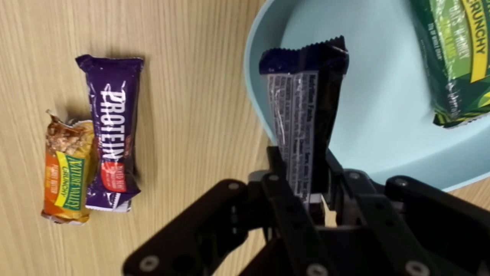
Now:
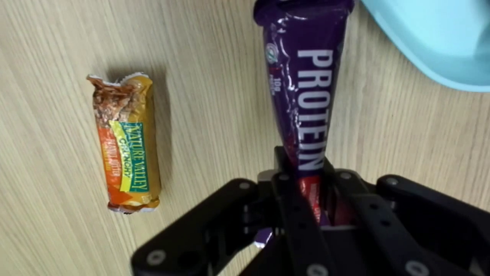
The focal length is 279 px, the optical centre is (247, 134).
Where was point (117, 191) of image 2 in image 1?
[52, 204]
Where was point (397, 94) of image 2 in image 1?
hidden
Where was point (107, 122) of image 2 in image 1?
[54, 152]
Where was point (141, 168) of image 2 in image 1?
[77, 192]
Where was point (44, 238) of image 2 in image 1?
out of view
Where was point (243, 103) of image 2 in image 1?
[175, 159]
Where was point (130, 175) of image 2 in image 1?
[65, 195]
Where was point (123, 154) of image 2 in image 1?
[63, 178]
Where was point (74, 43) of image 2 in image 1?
[42, 78]
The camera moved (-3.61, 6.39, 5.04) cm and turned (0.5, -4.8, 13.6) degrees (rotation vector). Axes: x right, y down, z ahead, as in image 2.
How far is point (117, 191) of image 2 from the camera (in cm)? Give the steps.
Same point in image 1: (52, 204)
Lens distortion: small
Without the rotation = (52, 204) rotated by (-0.5, 4.8, -13.6) degrees = (105, 242)
Disparity in y = 242 − 191 = 51 px
Pixels from centre = 242 − 134 = 108 px
Depth = (focal length × move down − pixels from centre × move ahead) / disparity = (279 × 6.39 − 108 × 5.04) / 51 = (1782.81 − 544.32) / 51 = 1238.49 / 51 = 24.3 cm
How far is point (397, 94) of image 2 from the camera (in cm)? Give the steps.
Same point in image 1: hidden, so can't triangulate
Estimated depth ≈ 20.6 cm
